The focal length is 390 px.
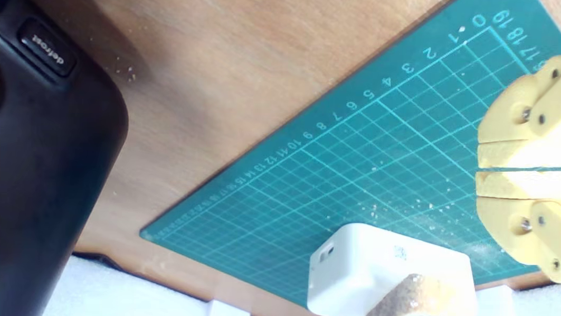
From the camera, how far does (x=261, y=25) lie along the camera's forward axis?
9.21 inches

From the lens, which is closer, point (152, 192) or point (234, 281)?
point (152, 192)

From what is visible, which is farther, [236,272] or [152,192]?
[236,272]

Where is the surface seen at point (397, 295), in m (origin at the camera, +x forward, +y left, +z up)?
(0.326, -0.097, -0.114)

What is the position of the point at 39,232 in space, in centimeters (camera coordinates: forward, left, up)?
(17.9, 11.4, -3.5)

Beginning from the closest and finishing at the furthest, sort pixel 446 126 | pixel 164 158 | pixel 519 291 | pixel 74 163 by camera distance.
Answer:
pixel 74 163
pixel 446 126
pixel 164 158
pixel 519 291

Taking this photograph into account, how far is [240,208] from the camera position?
1.271 feet

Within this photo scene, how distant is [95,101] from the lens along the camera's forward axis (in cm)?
22.0

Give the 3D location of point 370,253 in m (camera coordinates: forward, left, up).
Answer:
(0.360, -0.082, -0.088)

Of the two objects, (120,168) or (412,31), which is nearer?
(412,31)

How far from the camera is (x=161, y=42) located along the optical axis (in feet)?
0.824

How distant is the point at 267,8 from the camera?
0.740 ft

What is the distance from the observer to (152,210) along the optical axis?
1.377 feet

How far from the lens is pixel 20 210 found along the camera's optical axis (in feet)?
0.563

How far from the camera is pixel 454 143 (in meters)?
0.284

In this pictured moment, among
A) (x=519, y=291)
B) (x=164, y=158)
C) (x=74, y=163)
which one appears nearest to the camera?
(x=74, y=163)

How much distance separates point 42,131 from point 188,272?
1.302ft

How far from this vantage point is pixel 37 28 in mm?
194

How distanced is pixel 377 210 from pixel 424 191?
4.8cm

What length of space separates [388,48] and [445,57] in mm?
32

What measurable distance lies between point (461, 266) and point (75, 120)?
36.2 cm

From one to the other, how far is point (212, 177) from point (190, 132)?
60mm

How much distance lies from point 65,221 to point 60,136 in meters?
0.043
